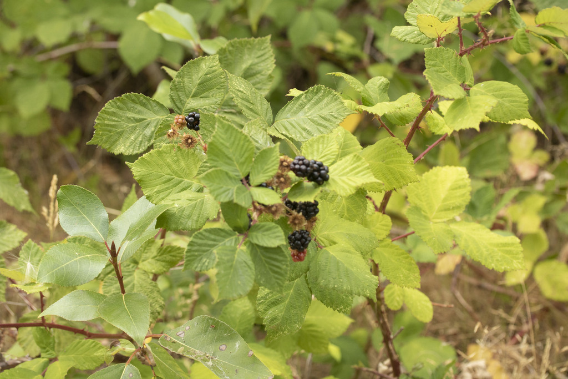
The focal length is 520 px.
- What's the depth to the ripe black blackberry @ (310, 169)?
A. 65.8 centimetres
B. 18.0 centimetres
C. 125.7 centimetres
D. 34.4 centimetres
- D
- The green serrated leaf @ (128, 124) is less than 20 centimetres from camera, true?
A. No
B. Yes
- A
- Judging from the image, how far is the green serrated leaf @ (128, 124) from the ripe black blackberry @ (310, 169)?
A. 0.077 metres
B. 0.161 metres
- B
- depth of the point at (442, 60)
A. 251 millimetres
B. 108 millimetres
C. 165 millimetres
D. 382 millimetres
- D
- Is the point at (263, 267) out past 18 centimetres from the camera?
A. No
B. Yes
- B
